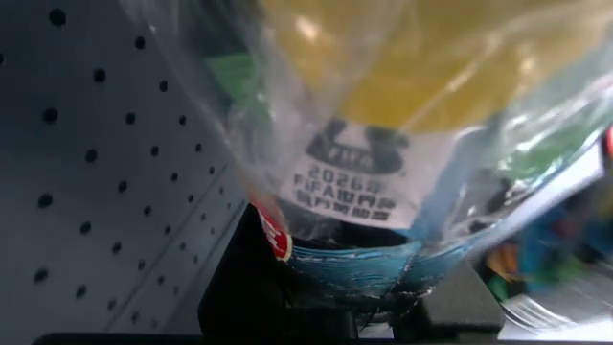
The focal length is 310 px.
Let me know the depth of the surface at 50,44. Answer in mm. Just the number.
116
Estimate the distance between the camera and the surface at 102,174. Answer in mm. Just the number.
151
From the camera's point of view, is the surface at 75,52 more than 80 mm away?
yep
